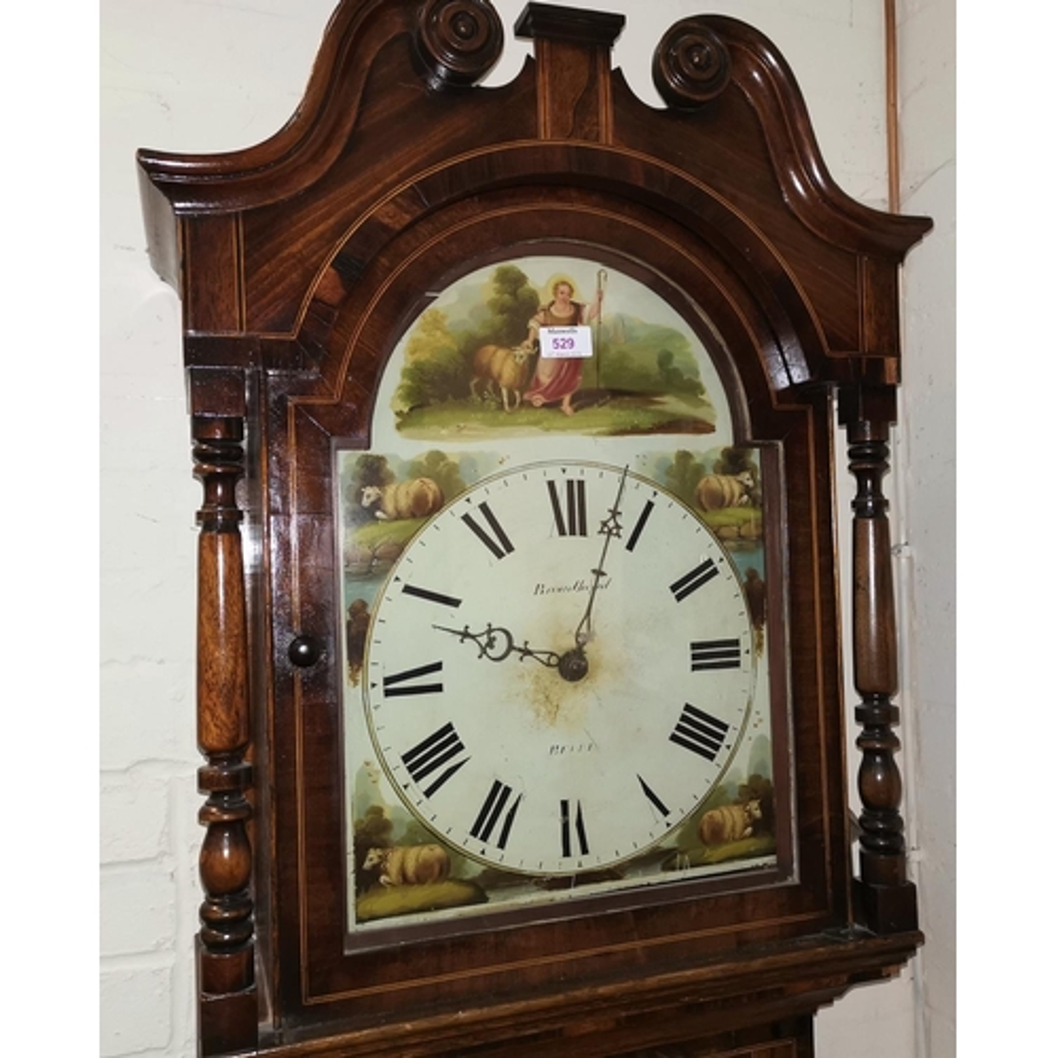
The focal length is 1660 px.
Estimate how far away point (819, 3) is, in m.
1.595
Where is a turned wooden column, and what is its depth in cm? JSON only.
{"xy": [223, 745], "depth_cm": 117.2}
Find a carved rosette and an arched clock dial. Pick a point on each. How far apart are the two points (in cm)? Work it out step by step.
Carved rosette: pixel (690, 64), depth: about 128.6 cm
Arched clock dial: pixel (559, 669), depth: about 127.5 cm
Gap across the image: about 47.9 cm
Depth gap = 128.6 - 127.5 = 1.1 cm
Distance = sqrt(gap across the image^2 + depth gap^2) = sqrt(47.9^2 + 1.1^2) = 47.9 cm
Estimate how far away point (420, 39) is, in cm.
121.8
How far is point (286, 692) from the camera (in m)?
1.205
